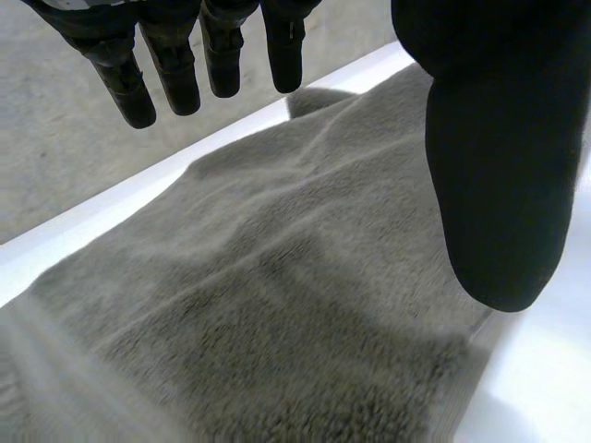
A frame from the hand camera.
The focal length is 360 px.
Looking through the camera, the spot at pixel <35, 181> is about 617 mm away.
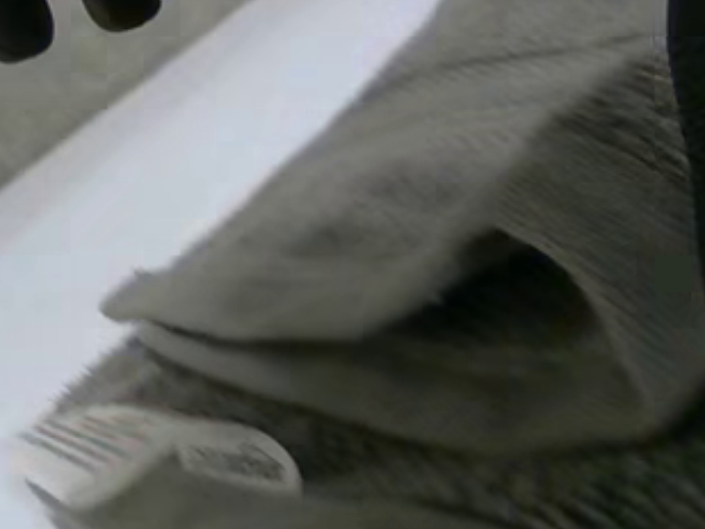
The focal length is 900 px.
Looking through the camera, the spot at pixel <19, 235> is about 543 mm away.
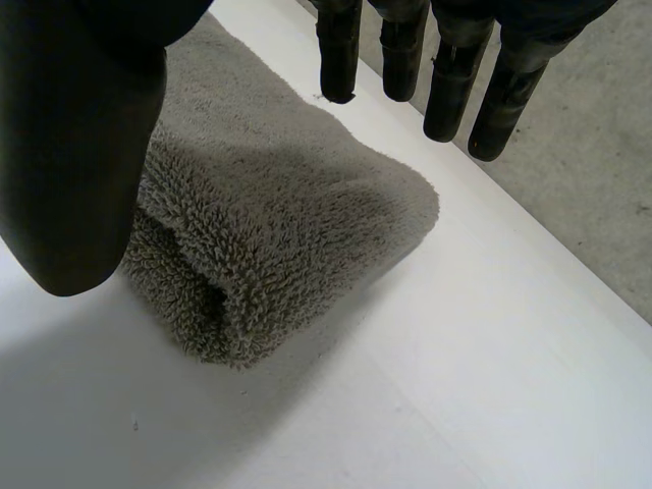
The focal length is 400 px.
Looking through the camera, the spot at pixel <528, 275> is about 473 mm away.
